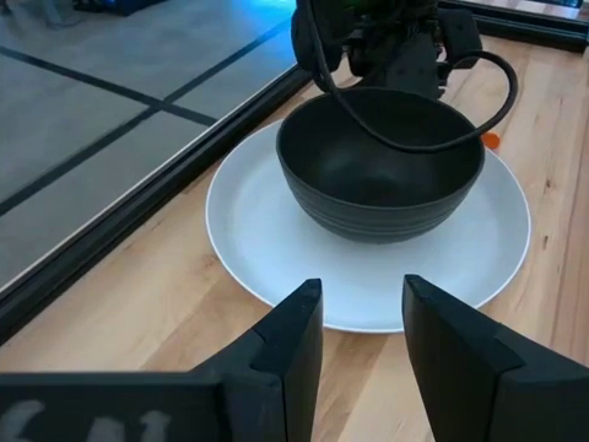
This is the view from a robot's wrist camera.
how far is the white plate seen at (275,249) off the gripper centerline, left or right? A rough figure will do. 5 cm to the left.
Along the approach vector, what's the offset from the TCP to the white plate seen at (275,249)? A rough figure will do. The white plate seen at (275,249) is 19 cm ahead.
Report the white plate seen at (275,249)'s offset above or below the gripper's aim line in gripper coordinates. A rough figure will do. For the arm to point straight at the white plate seen at (275,249), its up/down shift in the tool frame is 7 cm down.
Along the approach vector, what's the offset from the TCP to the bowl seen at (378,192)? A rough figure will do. 23 cm along the approach axis.
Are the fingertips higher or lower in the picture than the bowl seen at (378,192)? The fingertips are lower in the picture.
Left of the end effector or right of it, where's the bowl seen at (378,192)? The bowl seen at (378,192)? right.
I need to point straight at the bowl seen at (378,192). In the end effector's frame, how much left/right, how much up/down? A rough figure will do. The alignment correction needed for the bowl seen at (378,192) in the tool frame is 3 cm to the right and 3 cm down.
